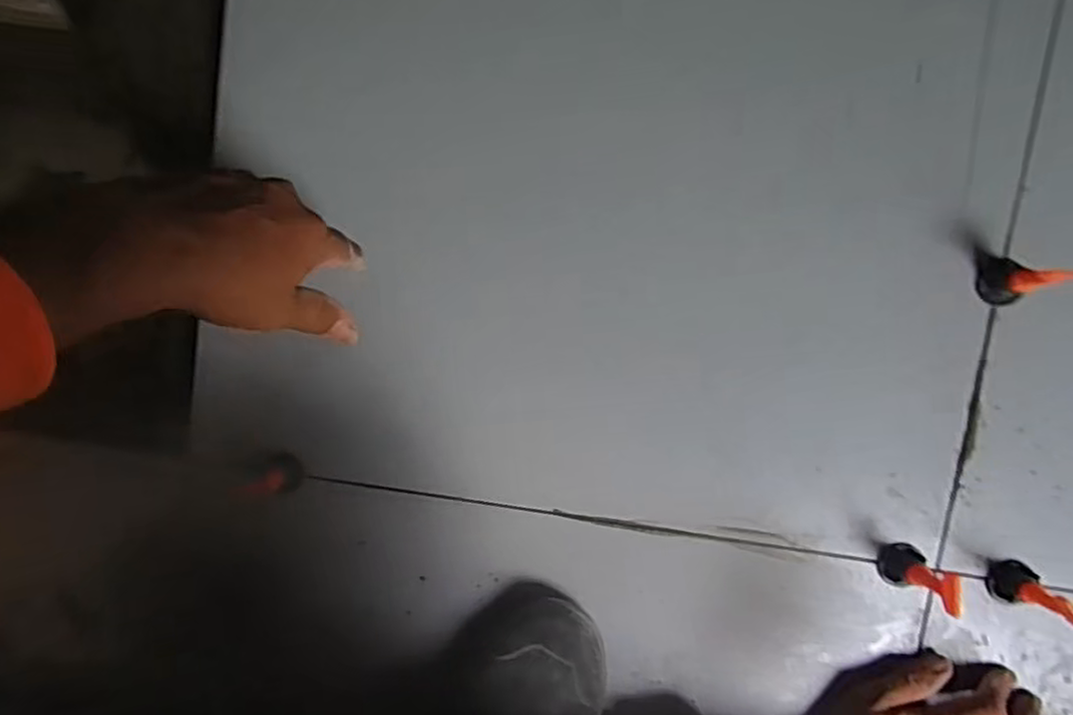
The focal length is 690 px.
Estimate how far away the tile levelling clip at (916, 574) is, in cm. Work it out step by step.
Edges: (875, 551), (962, 597)
True span ≈ 6.9 cm
Apparent span = √((962 - 875)² + (597 - 551)²) = 98 px
Distance from the camera = focal length · true span / apparent span = 690 · 6.9 / 98 = 48.6 cm
